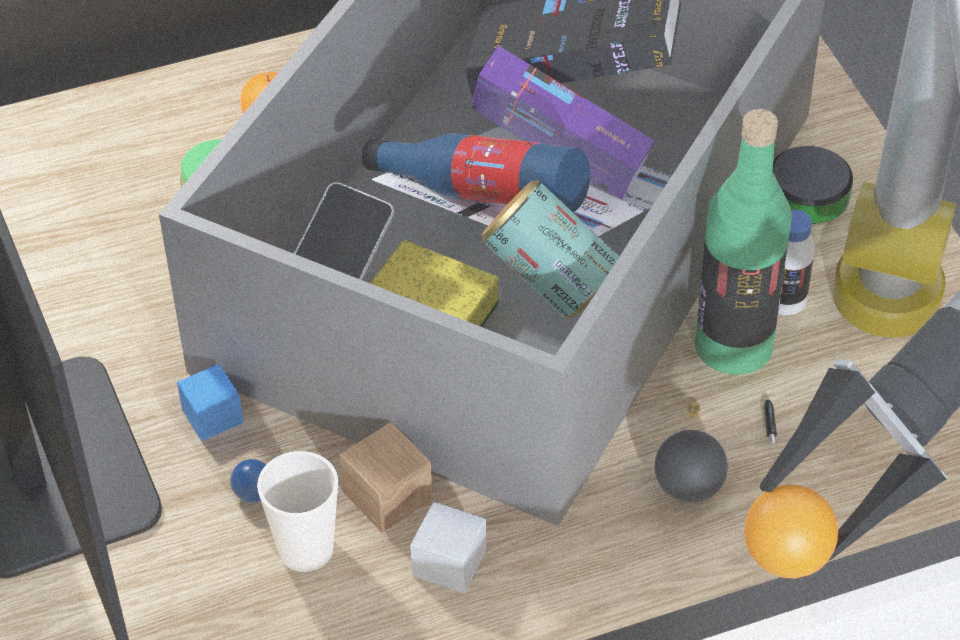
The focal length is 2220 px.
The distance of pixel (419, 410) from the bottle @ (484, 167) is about 0.24 metres.
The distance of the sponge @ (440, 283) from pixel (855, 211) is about 0.40 metres.
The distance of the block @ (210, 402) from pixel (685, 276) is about 0.47 metres.
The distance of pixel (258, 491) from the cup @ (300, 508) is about 0.08 metres.
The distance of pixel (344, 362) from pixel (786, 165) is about 0.55 metres.
